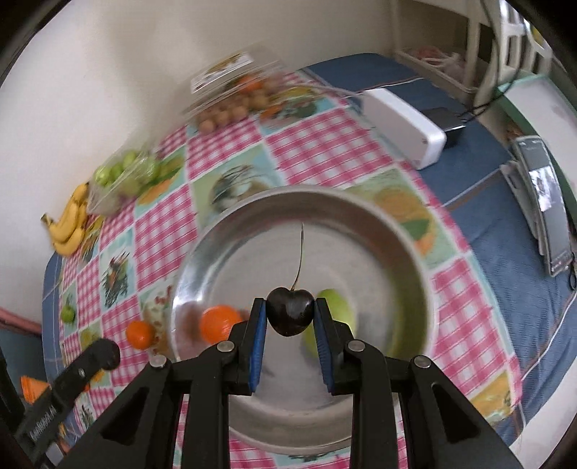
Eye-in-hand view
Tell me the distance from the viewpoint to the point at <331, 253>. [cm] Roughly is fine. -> 20
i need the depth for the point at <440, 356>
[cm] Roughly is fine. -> 14
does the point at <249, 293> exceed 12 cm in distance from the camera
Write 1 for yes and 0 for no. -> 1
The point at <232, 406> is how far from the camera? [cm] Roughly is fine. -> 16
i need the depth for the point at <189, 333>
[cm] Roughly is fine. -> 19
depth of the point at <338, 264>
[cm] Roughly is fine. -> 20
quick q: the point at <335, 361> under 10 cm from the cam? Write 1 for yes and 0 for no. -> 1
